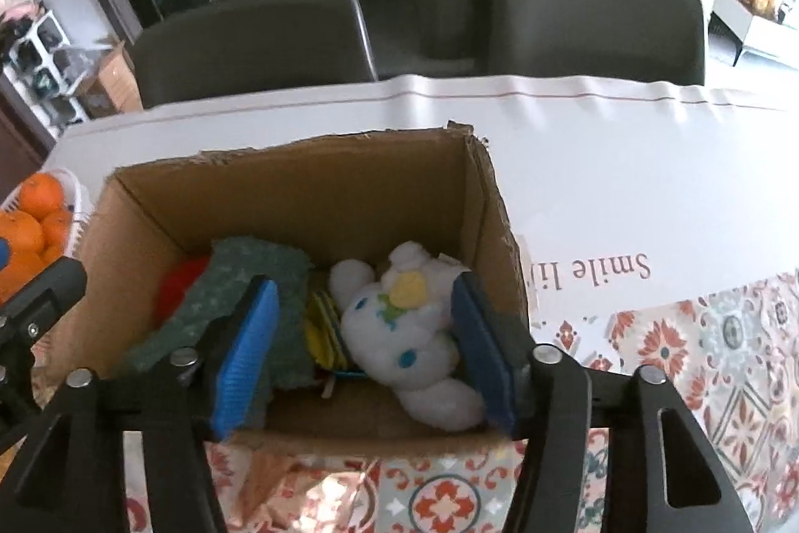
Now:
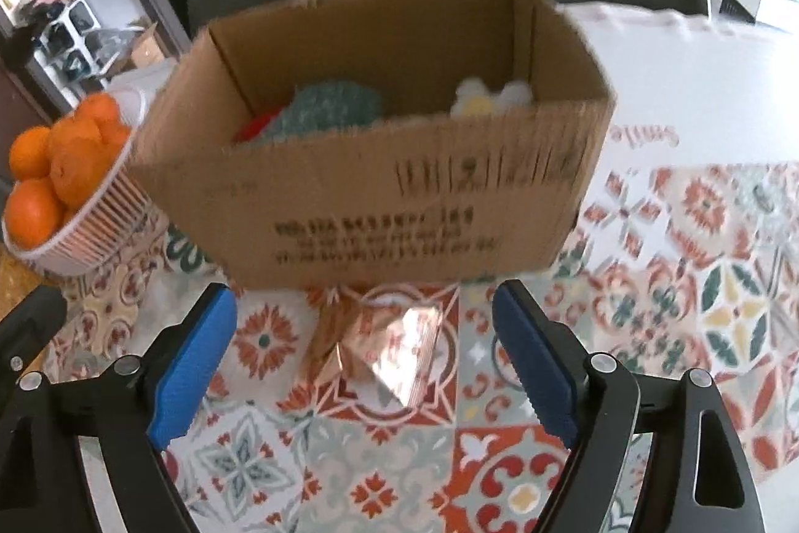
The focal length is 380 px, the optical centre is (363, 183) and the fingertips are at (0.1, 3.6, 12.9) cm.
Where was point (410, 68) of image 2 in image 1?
[340, 224]
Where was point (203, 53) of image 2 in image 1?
[116, 203]
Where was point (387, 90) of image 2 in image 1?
[315, 247]
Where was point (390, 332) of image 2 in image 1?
[309, 497]
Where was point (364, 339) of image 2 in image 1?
[286, 502]
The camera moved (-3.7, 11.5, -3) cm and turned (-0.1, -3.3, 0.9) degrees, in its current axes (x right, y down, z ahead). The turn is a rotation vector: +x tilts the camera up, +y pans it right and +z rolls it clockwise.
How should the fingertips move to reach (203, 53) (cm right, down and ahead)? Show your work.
In image 1: (116, 203)
Lens distortion: too large to triangulate
Depth ≈ 25.1 cm
Right of the camera ≈ -11.7 cm
Down from the camera ≈ -9.6 cm
Offset = (right, down, depth) − fingertips = (-11.7, -9.6, 25.1) − (0.1, 3.6, 12.9) = (-11.8, -13.2, 12.2) cm
Between the fingers? no
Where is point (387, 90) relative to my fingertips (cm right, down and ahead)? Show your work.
In image 1: (315, 247)
Lens distortion: small
With the camera's turn undone = (315, 247) rotated by (0.1, 3.3, -0.9) degrees = (338, 247)
Parallax in y = 247 − 90 = 157 px
Pixels from centre = 247 − 183 = 64 px
Depth = (focal length × move down − pixels from centre × move ahead) / parallax = (380 × 11.5 − 64 × (-3)) / 157 = (4370 − (-192)) / 157 = 4562 / 157 = 29.1 cm
Right of the camera ≈ 1.9 cm
Down from the camera ≈ -7.3 cm
Offset = (right, down, depth) − fingertips = (1.9, -7.3, 29.1) − (0.1, 3.6, 12.9) = (1.8, -10.9, 16.2) cm
Between the fingers? no
